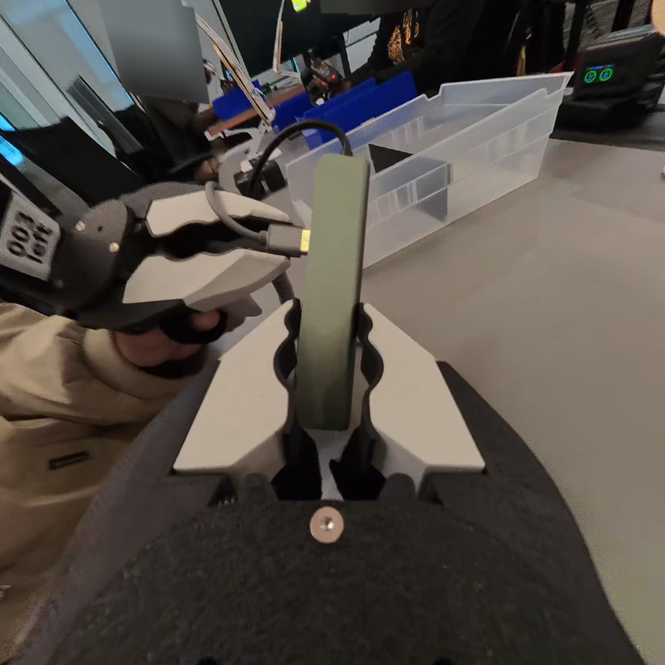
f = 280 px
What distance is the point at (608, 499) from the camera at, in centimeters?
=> 14.5
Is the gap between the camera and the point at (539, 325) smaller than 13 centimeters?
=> No.
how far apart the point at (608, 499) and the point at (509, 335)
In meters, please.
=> 0.118
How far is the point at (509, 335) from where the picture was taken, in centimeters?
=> 22.7
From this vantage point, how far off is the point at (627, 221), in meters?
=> 0.265
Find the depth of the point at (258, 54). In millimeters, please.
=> 2822
